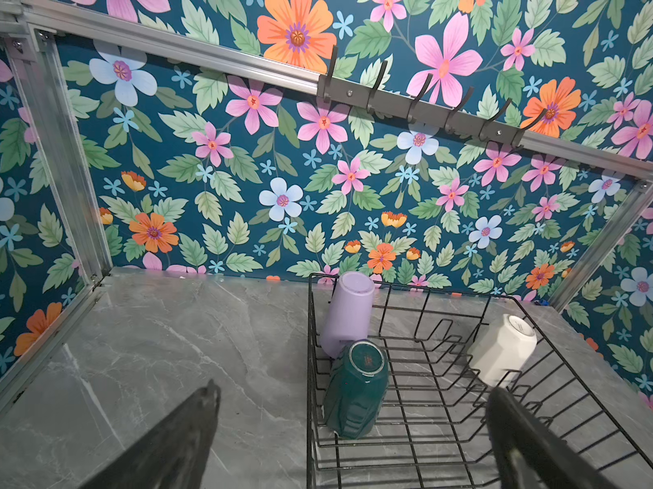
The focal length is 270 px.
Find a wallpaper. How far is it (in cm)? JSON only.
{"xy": [50, 280], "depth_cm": 47.8}
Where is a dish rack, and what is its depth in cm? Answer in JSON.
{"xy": [426, 445], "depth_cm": 41.8}
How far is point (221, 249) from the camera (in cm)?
60.0
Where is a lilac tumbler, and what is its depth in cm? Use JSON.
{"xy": [347, 323], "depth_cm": 44.0}
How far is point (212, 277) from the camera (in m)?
0.598
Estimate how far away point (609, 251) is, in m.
0.732
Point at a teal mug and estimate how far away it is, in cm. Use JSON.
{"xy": [360, 365], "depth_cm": 33.9}
